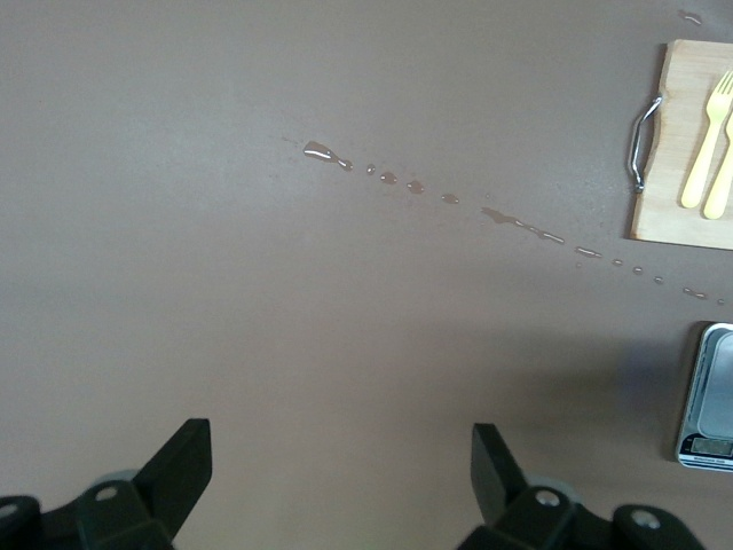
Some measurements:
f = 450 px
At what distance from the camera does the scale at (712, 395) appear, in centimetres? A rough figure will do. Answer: Estimated at 57 centimetres.
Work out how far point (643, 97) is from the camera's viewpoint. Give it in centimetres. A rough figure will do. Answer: 55 centimetres.
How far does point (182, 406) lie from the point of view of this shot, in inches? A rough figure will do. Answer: Point (182, 406) sits about 25 inches away.
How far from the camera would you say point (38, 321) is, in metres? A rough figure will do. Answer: Its depth is about 0.62 metres.
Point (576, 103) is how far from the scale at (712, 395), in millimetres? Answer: Roughly 415 millimetres in a straight line.
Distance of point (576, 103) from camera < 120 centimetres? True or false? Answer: true
